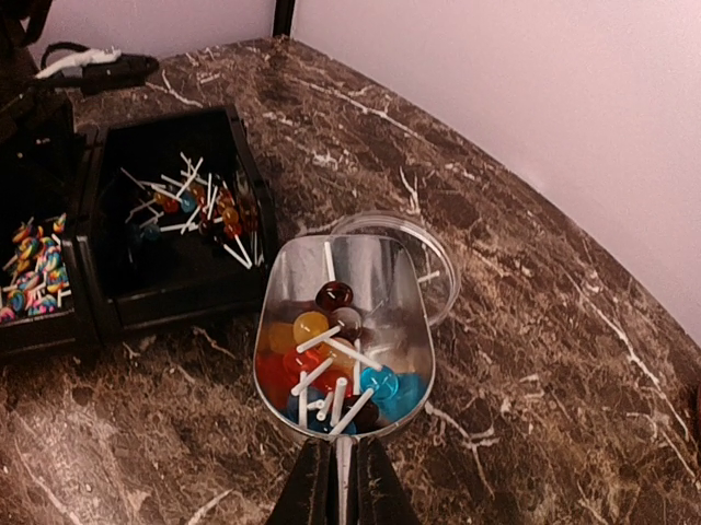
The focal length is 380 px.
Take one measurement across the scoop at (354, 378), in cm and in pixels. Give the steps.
Actual size ≈ 5.7 cm
Endpoints: (254, 378), (433, 378)
Size in the image = 433 - 254 = 179 px
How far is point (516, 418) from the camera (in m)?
0.269
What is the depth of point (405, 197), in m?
0.411
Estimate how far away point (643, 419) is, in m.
0.282
